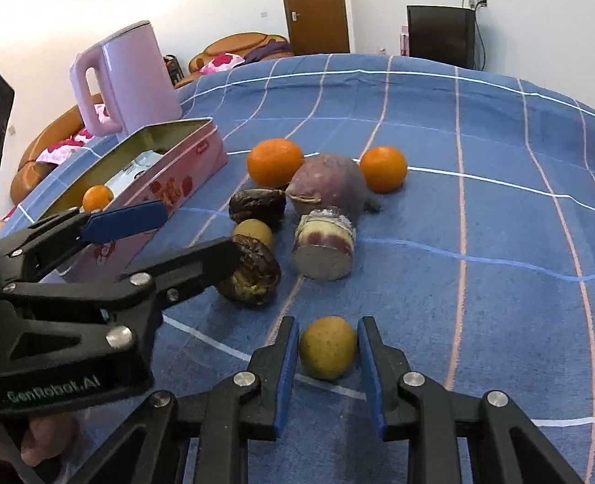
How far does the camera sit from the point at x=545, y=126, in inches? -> Approx. 8.3 inches
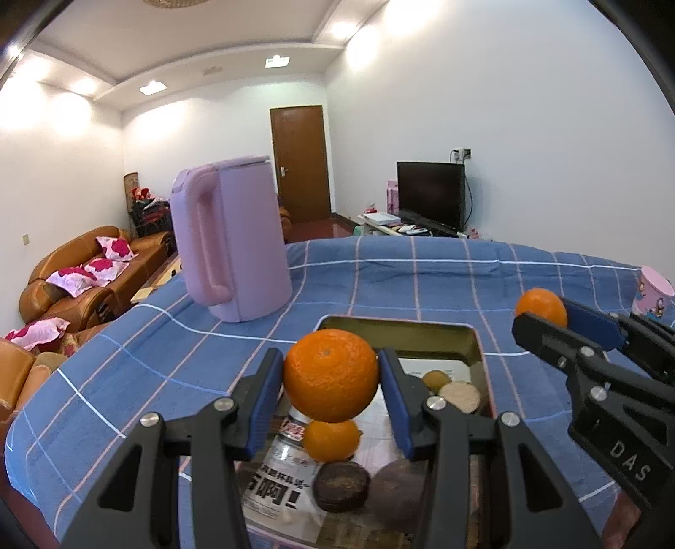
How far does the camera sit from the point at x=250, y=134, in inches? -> Approx. 134.7 inches
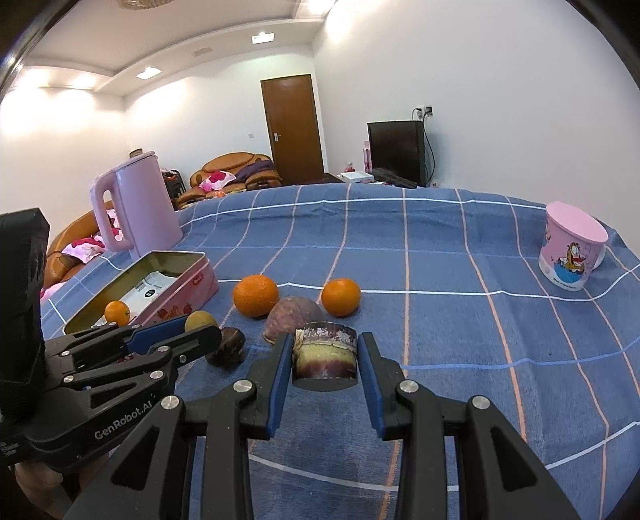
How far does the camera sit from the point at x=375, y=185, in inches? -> Approx. 14.7 inches
